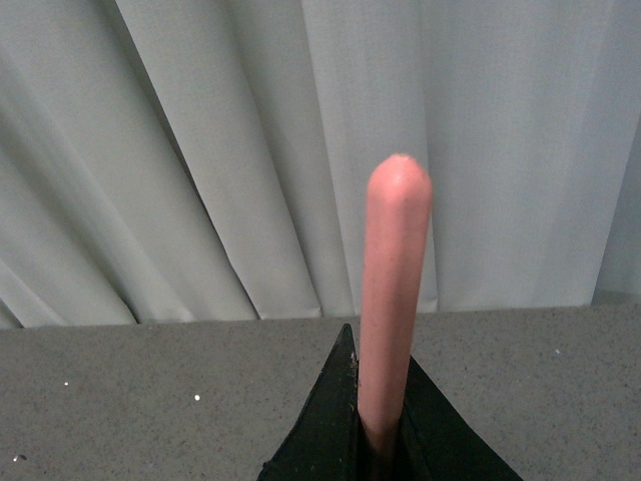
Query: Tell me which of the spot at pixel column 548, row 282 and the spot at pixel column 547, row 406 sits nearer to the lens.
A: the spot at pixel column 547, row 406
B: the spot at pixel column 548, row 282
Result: A
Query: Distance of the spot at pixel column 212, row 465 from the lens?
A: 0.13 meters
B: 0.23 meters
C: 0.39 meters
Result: C
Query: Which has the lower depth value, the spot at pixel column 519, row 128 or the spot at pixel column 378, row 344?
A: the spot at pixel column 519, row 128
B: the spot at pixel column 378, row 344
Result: B
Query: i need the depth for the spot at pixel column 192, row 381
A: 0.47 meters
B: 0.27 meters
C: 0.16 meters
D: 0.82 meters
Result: A
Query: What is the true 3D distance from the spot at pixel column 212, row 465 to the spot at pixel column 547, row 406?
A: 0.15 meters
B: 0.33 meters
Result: B
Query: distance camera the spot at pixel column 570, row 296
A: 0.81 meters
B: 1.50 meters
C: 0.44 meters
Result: C
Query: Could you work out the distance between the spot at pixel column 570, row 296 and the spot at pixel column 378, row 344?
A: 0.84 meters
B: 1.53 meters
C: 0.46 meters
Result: C
